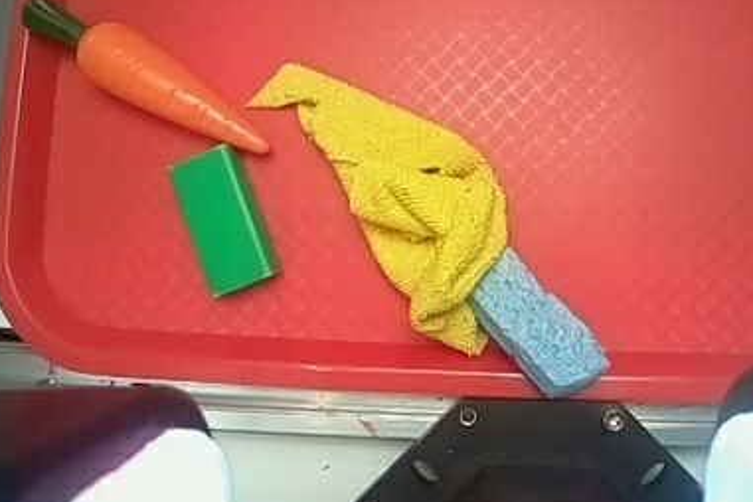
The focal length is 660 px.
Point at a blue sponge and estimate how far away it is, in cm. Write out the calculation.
Location: (538, 327)
Edges: (485, 277), (589, 385)
Size in pixels = √((589 − 485)² + (385 − 277)²) = 150 px
True size ≈ 5.7 cm
Distance = focal length × true size ÷ size in pixels = 660 × 5.7 ÷ 150 = 25.1 cm
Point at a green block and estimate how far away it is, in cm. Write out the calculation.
Location: (224, 222)
Edges: (200, 154), (246, 286)
Size in pixels = √((246 − 200)² + (286 − 154)²) = 140 px
True size ≈ 5.8 cm
Distance = focal length × true size ÷ size in pixels = 660 × 5.8 ÷ 140 = 27.3 cm
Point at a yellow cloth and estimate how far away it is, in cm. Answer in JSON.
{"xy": [406, 194], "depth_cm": 25.3}
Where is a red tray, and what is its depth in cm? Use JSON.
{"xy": [732, 224], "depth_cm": 28.4}
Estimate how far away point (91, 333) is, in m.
0.28
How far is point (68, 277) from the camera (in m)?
0.29
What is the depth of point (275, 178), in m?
0.29
